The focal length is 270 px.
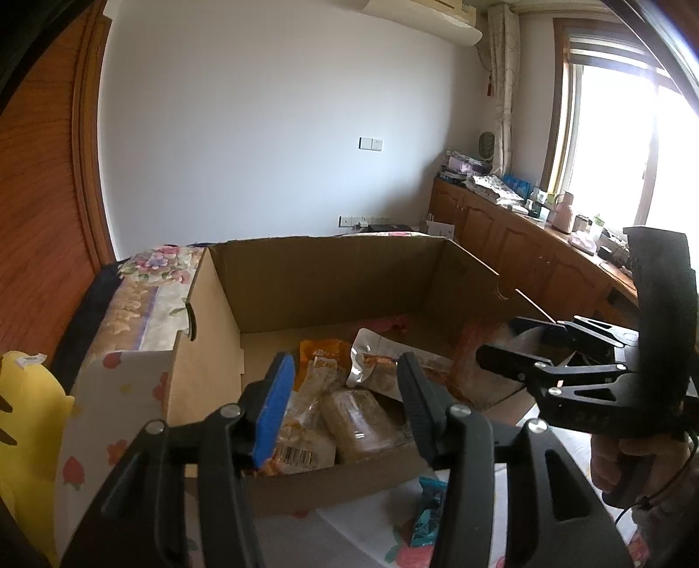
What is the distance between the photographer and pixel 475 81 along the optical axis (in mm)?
1535

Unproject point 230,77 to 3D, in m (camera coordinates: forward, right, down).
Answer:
(1.155, -0.718, -1.316)

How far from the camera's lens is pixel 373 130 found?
5.416 feet

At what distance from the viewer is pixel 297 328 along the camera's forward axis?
34.6cm

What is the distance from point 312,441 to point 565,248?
145.0cm

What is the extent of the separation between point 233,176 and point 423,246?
5.379 feet

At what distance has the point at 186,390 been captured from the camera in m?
0.129

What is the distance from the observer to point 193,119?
1.231 metres

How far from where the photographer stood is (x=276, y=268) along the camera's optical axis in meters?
0.293

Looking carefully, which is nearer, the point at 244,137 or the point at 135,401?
the point at 135,401

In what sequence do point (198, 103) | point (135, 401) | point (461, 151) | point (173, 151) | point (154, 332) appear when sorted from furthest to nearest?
1. point (461, 151)
2. point (173, 151)
3. point (198, 103)
4. point (154, 332)
5. point (135, 401)

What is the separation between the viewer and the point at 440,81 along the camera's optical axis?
150.8 centimetres

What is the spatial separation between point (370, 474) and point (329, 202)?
1.908 meters

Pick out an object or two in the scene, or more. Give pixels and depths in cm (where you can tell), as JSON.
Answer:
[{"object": "open brown cardboard box", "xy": [331, 284], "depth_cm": 32.7}, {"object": "small teal-wrapped candy", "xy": [428, 520]}, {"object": "clear-wrapped brown grain bar packet", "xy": [367, 419]}]

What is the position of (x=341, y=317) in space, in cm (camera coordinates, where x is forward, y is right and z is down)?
(36.1, -0.7, 3.7)

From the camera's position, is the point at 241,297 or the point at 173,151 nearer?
the point at 241,297

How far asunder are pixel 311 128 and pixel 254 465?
1.858 meters

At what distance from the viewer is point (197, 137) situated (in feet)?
4.315
